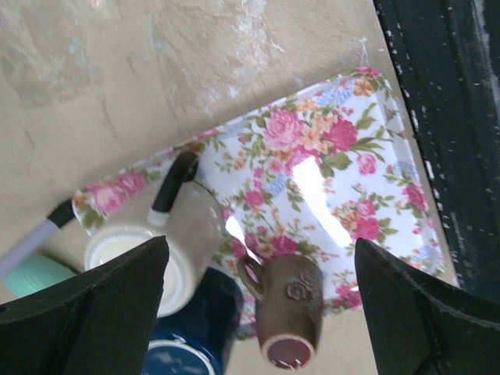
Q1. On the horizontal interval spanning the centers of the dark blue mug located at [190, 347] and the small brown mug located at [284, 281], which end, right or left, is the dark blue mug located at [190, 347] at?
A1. left

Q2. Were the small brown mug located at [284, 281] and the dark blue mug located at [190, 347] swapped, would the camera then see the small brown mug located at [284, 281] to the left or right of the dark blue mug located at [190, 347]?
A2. left

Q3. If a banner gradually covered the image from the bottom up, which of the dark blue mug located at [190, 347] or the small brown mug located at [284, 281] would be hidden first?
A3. the dark blue mug

